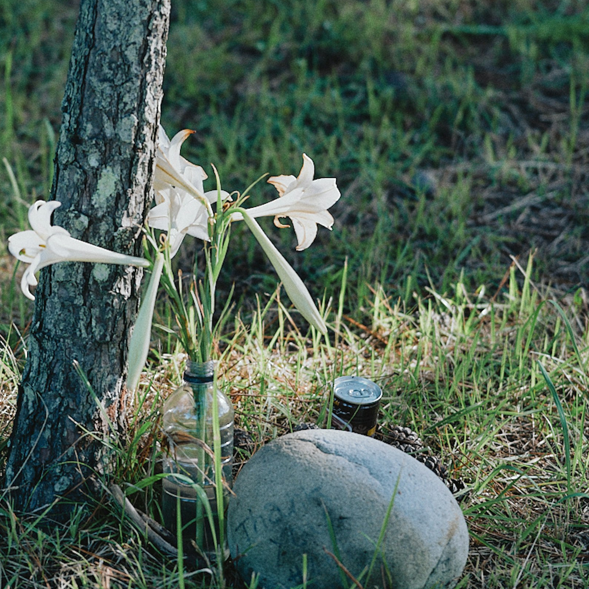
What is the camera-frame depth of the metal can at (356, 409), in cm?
251.8
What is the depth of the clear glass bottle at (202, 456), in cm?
239.8
